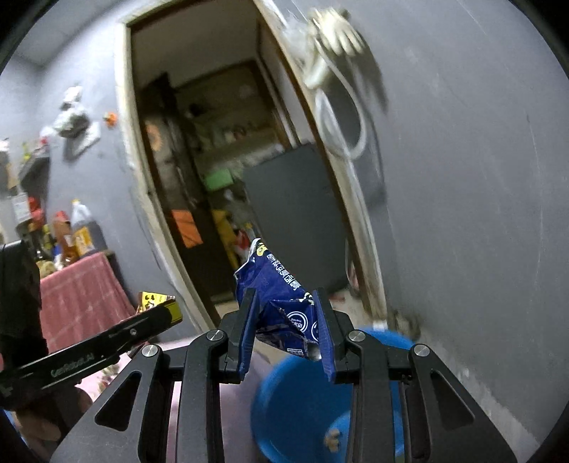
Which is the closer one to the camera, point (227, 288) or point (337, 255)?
point (337, 255)

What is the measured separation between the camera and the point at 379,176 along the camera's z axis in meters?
0.726

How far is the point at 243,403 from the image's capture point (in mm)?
244

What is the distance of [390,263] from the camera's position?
81.2 centimetres

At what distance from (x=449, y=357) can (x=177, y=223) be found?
1768 millimetres

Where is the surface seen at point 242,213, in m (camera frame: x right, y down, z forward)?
(-0.320, -0.194, 1.724)

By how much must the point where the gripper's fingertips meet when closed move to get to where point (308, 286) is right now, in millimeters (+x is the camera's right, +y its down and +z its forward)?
(144, 240, 1078)

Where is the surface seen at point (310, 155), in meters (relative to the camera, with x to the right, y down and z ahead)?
(0.146, -0.432, 1.088)

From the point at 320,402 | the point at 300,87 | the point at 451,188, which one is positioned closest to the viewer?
the point at 320,402

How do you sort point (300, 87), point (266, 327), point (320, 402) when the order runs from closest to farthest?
point (266, 327) → point (320, 402) → point (300, 87)

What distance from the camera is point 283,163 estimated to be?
3.505 ft

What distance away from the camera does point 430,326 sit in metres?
0.654

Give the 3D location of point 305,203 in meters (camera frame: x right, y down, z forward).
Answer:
(0.120, -0.177, 1.117)

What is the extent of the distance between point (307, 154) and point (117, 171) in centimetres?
90.9

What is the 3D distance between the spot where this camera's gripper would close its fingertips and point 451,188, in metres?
0.514

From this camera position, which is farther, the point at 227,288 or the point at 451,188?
the point at 227,288

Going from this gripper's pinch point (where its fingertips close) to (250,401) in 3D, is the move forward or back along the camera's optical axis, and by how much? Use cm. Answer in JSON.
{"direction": "forward", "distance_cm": 13.4}

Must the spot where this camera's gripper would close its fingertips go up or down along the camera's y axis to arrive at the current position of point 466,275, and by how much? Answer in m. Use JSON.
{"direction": "down", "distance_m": 0.065}

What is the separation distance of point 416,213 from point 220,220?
1.374 meters

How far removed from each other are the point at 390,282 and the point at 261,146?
1.623 meters

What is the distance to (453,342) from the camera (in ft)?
1.675

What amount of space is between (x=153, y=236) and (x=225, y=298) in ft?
3.468

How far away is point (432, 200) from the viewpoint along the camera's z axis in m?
0.492

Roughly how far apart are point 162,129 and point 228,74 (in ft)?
3.113

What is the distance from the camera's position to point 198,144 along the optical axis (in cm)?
181.2

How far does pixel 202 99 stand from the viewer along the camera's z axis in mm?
1736

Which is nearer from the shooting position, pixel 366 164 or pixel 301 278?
pixel 366 164
